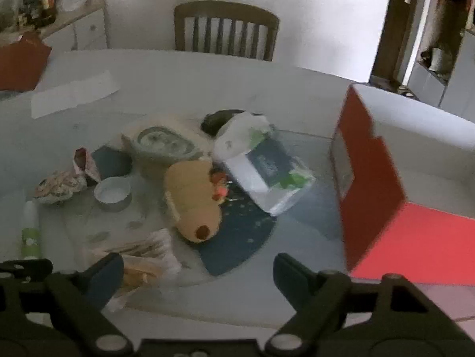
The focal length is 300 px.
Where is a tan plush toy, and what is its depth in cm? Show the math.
Position in the image: (195, 199)
Edges: (183, 161), (204, 241)
Size in pixels = sqrt((204 - 183)**2 + (241 - 161)**2) = 83 px
Real size ~ 7.7 cm
Distance from the camera = focal length * real size / size in pixels = 300 * 7.7 / 83 = 27.8 cm
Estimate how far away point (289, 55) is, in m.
1.22
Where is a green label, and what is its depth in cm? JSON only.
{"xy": [30, 231], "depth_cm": 27.8}
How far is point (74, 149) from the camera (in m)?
0.38
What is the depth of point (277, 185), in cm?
29.9
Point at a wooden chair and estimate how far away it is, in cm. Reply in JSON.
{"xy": [226, 28], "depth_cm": 116.9}
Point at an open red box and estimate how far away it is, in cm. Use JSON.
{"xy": [405, 175], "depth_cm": 36.1}
